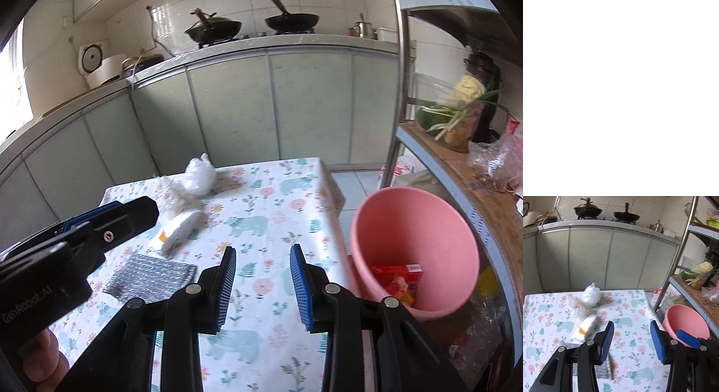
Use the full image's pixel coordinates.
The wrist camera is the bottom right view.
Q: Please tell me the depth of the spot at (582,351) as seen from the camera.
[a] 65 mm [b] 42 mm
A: [a]
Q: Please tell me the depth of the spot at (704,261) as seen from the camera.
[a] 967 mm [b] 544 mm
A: [b]
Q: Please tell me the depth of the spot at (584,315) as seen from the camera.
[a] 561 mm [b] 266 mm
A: [b]
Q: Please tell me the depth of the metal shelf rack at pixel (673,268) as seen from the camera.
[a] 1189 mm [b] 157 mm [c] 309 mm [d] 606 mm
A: [d]
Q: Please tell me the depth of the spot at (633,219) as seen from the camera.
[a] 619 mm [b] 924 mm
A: [b]
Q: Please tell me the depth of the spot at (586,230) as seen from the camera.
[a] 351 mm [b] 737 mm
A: [b]
